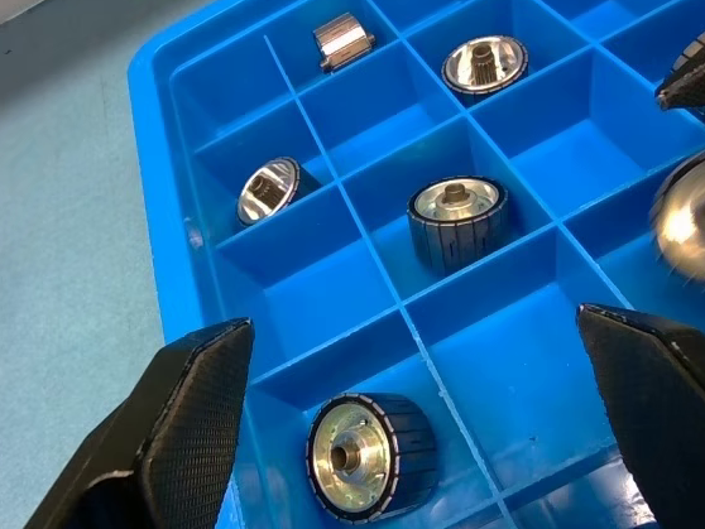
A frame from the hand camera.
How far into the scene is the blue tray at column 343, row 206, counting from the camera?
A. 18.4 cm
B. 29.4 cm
A
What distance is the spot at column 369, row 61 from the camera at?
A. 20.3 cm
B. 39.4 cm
A
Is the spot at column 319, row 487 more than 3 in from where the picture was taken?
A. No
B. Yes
B
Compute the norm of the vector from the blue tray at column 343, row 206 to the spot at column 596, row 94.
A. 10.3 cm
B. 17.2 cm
A
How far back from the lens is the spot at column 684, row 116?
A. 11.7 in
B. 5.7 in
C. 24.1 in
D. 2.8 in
B
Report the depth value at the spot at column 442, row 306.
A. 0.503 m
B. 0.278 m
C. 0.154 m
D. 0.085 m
C
